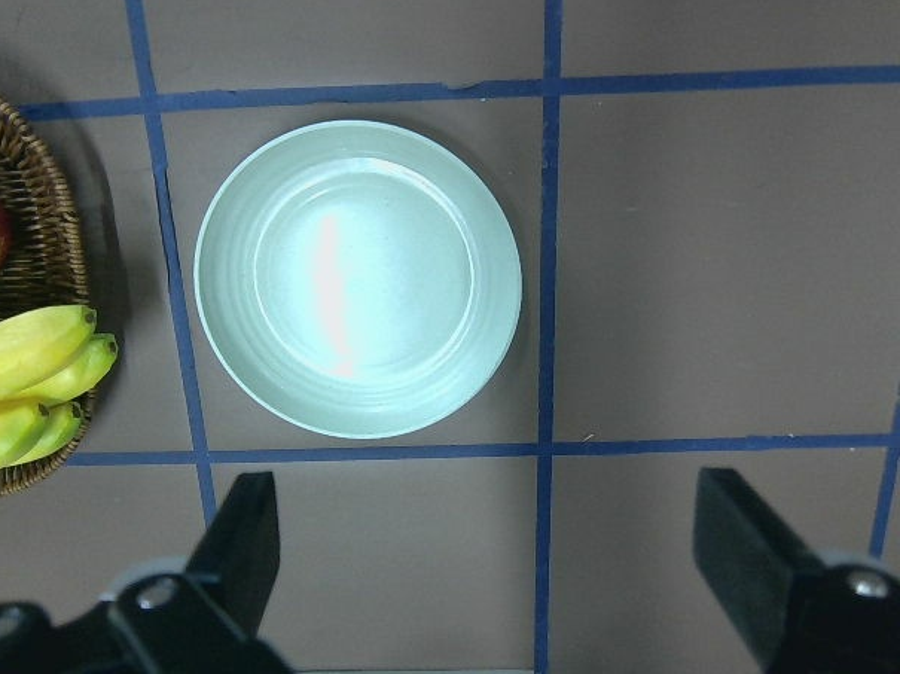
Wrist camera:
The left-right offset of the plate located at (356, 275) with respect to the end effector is 6.8 centimeters left.
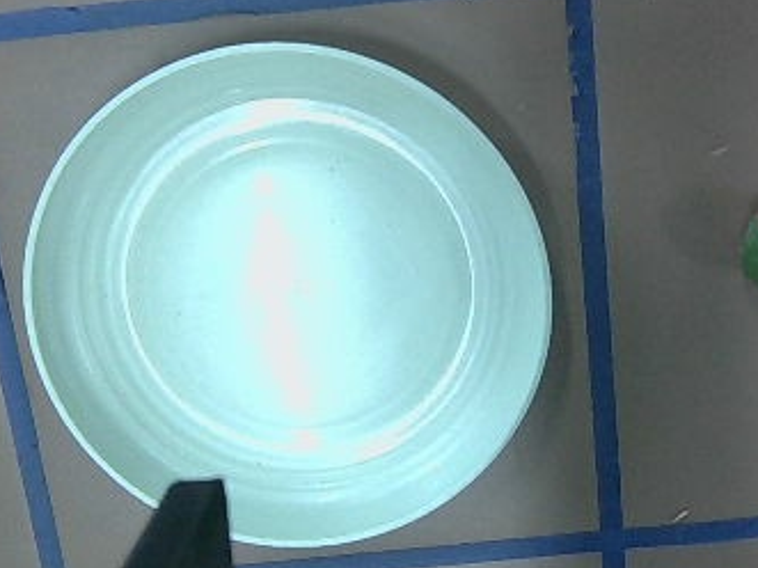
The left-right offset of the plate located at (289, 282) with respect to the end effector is 9.0 centimeters left.
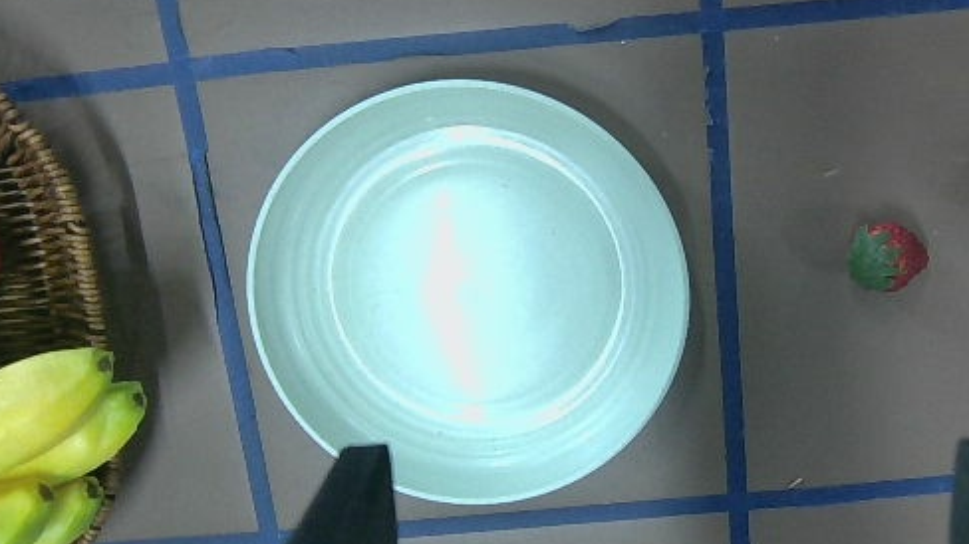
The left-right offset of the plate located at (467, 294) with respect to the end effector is 8.2 centimeters left.
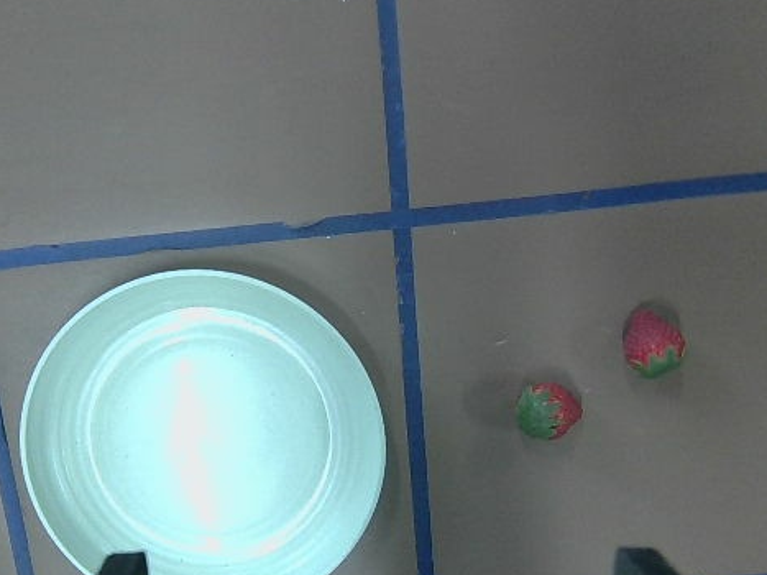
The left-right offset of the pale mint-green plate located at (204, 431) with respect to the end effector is 8.6 centimeters left.
